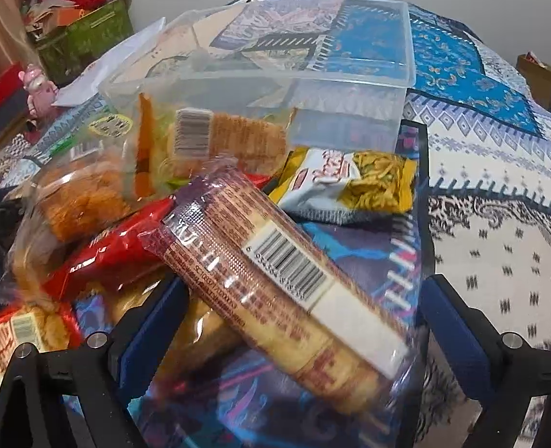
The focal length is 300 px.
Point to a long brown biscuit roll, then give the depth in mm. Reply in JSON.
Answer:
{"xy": [274, 279], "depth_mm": 102}

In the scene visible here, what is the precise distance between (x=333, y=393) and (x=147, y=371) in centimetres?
6.3

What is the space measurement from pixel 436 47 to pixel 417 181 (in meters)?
0.296

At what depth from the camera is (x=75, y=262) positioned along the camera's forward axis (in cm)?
11.7

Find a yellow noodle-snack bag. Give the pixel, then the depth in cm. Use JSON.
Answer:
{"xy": [361, 183], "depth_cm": 16.0}

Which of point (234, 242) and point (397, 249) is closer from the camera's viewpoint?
point (234, 242)

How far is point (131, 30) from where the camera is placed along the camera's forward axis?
1.339 meters

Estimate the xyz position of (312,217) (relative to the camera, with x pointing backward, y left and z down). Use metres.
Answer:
(-0.173, -0.021, -0.003)

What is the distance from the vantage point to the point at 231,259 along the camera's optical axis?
0.103 meters

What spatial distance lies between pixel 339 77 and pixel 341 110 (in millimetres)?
25

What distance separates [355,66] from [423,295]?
0.843 feet

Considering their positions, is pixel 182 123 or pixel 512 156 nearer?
pixel 182 123

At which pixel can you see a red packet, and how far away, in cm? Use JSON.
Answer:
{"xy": [109, 250], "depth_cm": 11.6}

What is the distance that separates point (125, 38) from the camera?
1.316 m

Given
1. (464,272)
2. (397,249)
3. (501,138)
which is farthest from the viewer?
(501,138)

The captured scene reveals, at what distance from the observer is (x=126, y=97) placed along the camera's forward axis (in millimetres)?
217

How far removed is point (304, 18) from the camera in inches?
14.50

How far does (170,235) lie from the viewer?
107mm

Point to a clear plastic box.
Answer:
(312, 81)

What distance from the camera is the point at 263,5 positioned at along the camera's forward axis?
407 mm

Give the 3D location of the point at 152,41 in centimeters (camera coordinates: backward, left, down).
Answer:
(-25.2, 13.4, -18.5)
